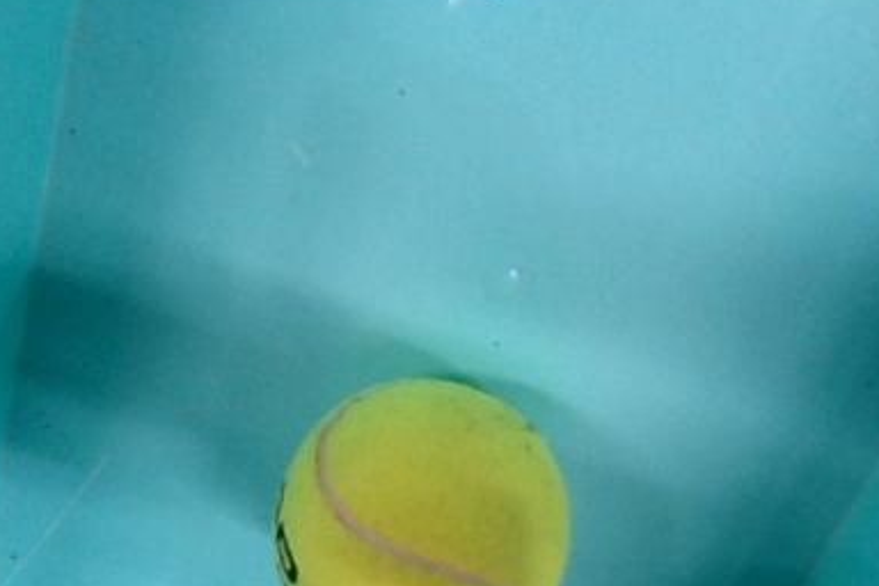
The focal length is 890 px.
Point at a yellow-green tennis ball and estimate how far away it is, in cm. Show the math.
Pixel: (424, 502)
Edges: (275, 529), (568, 529)
Apparent span = 568 - 275 = 293 px
Real span ~ 6.0 cm
Distance = focal length * real span / apparent span = 890 * 6.0 / 293 = 18.2 cm
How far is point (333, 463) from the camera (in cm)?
17.5
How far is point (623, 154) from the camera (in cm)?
19.7
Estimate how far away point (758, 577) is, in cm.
24.0
